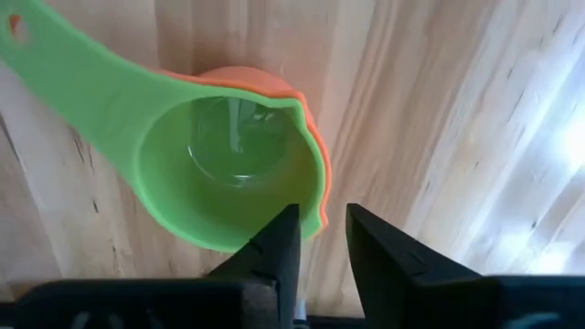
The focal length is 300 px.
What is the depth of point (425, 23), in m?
0.150
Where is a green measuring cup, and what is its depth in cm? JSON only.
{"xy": [219, 156], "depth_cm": 16.8}
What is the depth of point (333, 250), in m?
0.230
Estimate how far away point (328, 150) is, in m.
0.185
